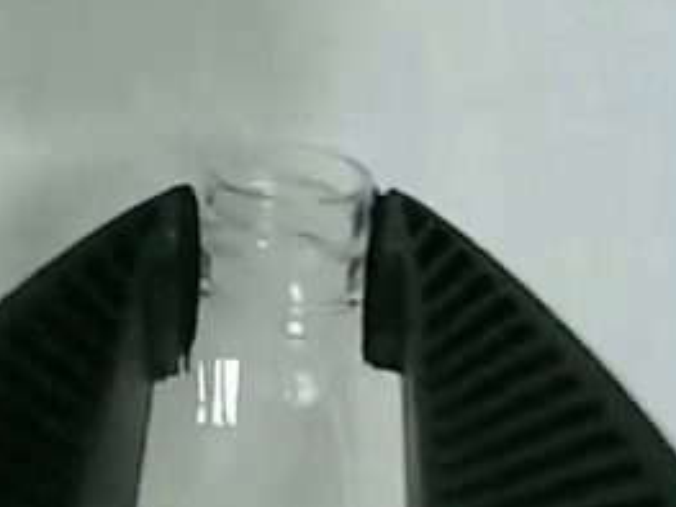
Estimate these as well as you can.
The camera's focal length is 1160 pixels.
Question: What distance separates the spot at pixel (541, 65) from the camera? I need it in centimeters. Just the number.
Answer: 14.6

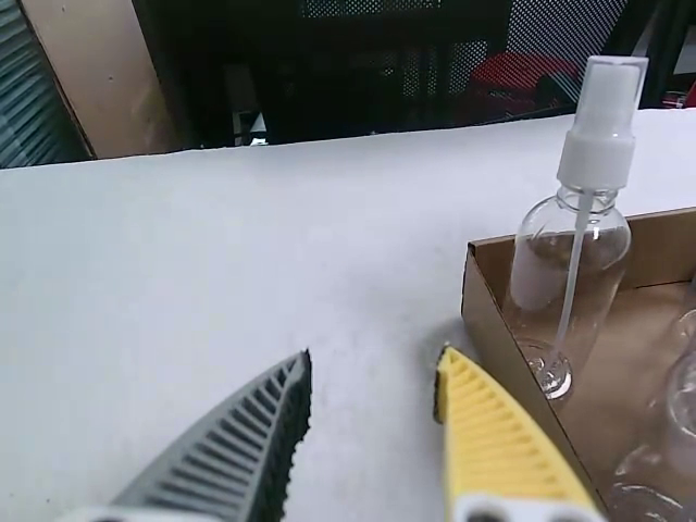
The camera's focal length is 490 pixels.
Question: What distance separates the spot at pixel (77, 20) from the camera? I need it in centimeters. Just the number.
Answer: 108.4

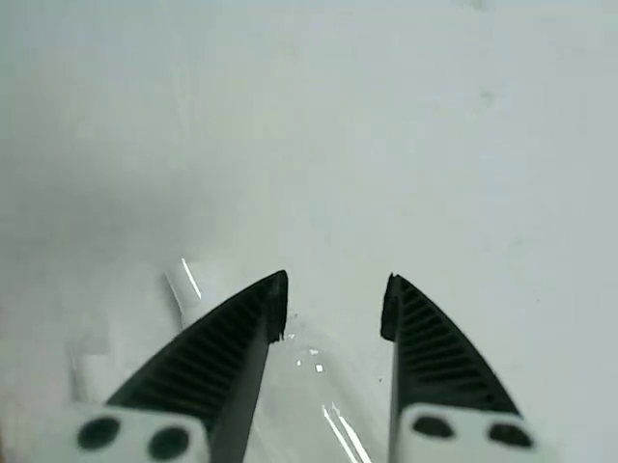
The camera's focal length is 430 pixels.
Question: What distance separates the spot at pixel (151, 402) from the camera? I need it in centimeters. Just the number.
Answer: 8.2

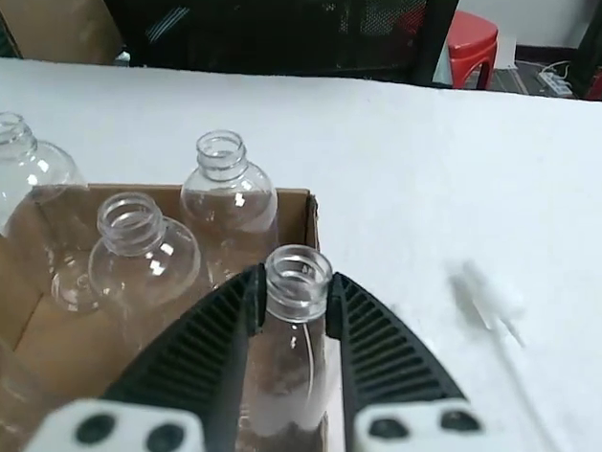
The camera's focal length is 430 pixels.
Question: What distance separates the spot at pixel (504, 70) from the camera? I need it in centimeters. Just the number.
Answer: 202.7

